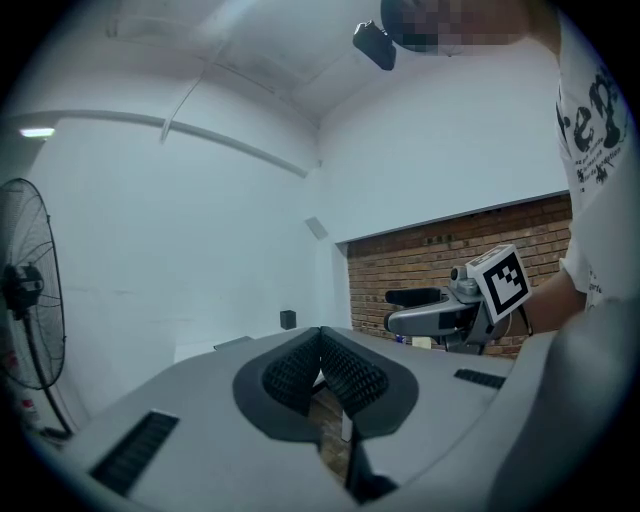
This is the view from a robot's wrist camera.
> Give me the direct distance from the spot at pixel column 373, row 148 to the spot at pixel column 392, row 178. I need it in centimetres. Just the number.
41.6
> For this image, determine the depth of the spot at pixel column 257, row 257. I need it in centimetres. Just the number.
105.9
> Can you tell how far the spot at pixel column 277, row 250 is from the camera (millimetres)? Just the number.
1183
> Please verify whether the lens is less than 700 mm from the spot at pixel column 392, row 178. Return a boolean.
false
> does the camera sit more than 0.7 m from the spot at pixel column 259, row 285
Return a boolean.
true
